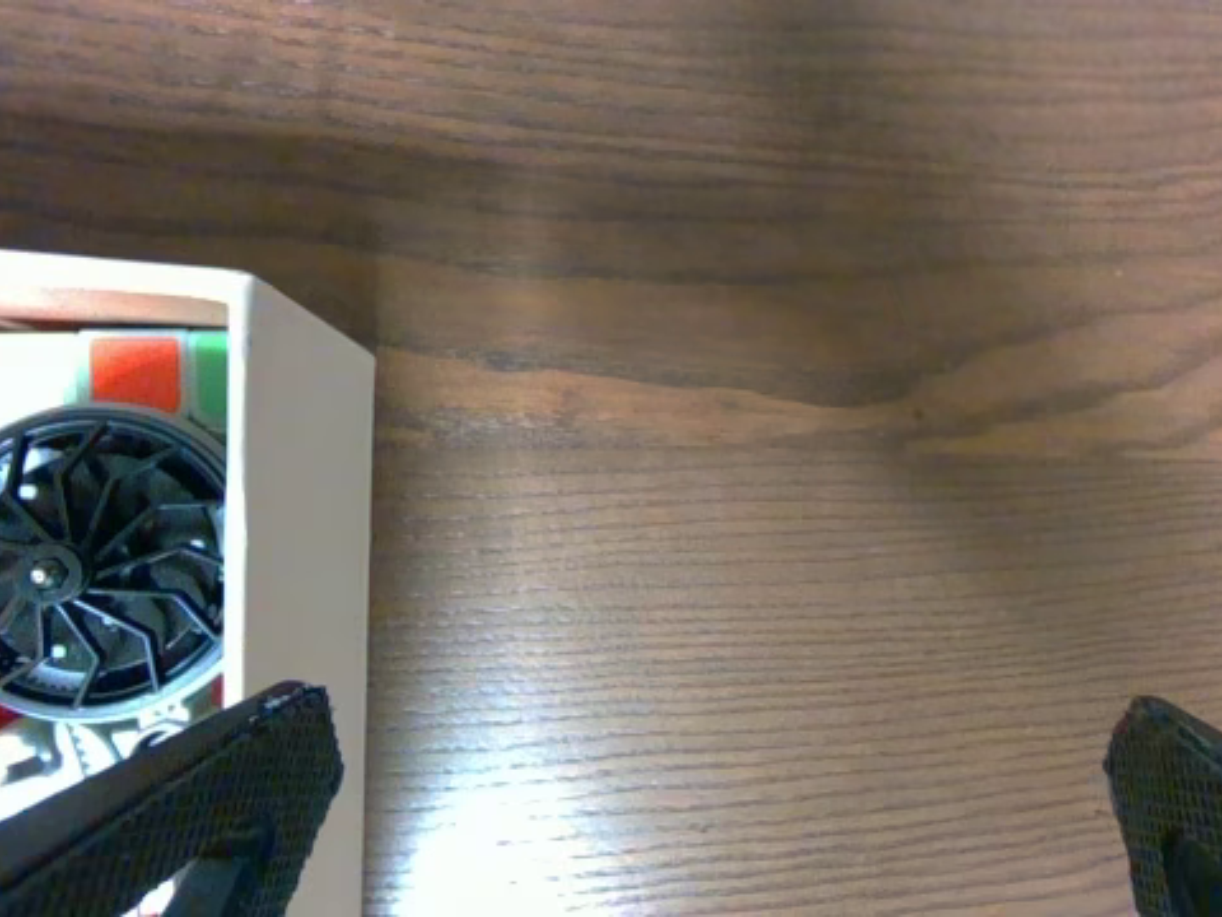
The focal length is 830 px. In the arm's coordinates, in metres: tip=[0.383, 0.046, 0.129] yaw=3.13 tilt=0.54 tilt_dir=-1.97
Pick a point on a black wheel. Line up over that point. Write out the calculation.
Black wheel: pixel (67, 546)
Where the gripper would land: (602, 613)
Offset right in the image ≈ -0.092 m
Offset up in the image ≈ 0.022 m
Image right, in the arm's axes = (cos(yaw), sin(yaw)) = (cos(3.13), sin(3.13)) = (-1.000, 0.012)
Image up, in the arm's axes = (-sin(yaw), cos(yaw)) = (-0.012, -1.000)
Move = offset right × image right + offset up × image up = -0.092 × (-1.000, 0.012) + 0.022 × (-0.012, -1.000) = (0.092, -0.023) m
Target = tip + move = (0.383, 0.046) + (0.092, -0.023) = (0.475, 0.023) m
Length of the move = √(0.092² + (-0.023)²) = 0.095 m
Already lined up (within 0.02 m)? 0.095 ≥ 0.02, so no
